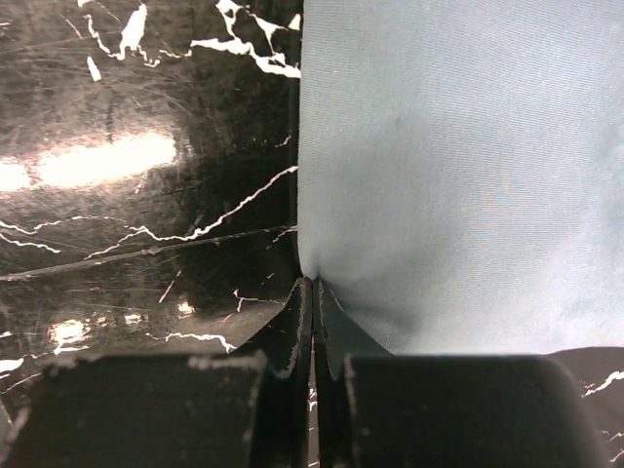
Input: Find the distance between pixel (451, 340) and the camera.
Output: Maybe 171 millimetres.
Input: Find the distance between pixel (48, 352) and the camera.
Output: Maybe 136 millimetres.
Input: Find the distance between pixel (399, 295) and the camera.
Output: Maybe 158 millimetres.
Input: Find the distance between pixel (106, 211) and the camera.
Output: Maybe 125 millimetres.
